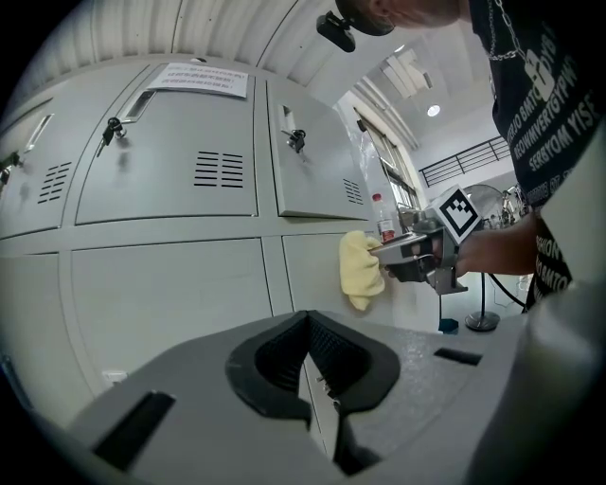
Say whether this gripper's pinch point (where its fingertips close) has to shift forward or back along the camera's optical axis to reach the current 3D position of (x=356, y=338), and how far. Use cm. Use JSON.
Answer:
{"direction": "back", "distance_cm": 4.6}

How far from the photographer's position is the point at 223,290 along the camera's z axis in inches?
6.00

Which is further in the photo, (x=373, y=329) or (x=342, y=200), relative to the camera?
(x=342, y=200)

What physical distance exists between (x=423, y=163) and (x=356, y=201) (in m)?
6.879

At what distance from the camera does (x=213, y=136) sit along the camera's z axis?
174 mm

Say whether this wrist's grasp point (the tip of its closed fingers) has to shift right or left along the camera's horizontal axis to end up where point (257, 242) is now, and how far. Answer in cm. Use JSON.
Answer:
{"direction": "left", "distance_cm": 7.2}

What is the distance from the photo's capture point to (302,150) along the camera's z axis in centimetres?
25.6

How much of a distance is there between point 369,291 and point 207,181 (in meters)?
0.281

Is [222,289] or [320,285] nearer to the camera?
[222,289]

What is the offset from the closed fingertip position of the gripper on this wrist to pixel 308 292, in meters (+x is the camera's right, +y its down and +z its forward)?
(-0.002, 0.026, 0.106)

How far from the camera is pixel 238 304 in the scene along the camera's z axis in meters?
0.158

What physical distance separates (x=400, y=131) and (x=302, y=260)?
20.630ft

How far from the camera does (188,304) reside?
12.7 cm

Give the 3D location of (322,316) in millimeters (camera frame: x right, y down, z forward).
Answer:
(14, 57, 100)

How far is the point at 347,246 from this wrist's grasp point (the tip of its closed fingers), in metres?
0.124

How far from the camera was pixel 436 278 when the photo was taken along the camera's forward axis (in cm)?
17.5

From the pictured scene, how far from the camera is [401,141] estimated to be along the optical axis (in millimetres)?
4207

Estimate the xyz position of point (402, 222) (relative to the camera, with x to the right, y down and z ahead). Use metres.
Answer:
(1.255, -0.245, 1.606)

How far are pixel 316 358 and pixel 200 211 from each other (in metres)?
0.197

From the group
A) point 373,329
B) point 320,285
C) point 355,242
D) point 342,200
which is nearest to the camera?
point 373,329

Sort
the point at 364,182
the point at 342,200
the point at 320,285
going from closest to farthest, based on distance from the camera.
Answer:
1. the point at 320,285
2. the point at 342,200
3. the point at 364,182

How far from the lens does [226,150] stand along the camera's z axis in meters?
0.184

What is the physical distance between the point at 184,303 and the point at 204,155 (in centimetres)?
19.8

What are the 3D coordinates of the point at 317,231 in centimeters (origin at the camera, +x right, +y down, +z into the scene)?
(2.4, -1.7, 25.0)

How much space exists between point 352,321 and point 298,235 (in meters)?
0.157

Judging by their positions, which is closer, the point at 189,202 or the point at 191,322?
the point at 191,322

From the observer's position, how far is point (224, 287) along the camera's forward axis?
0.505ft
